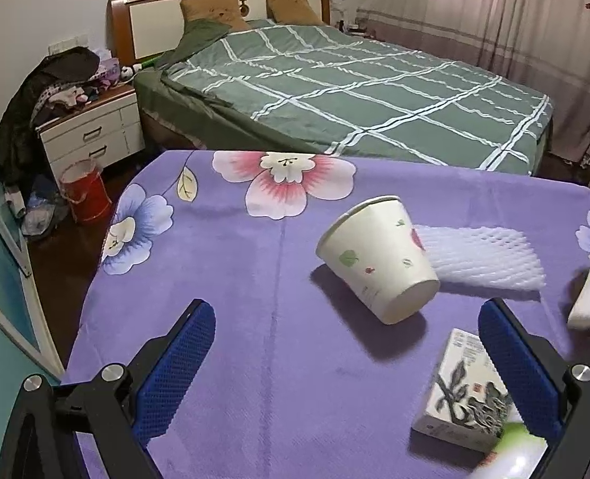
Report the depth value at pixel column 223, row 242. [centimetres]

about 31.0 cm

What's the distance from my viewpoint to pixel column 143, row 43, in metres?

about 1.592 m

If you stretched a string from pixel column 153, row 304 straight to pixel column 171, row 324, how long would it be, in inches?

about 1.0 in

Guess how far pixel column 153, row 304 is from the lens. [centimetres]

about 25.6 cm

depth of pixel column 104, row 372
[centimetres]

about 7.0 cm

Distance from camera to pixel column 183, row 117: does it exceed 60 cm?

yes

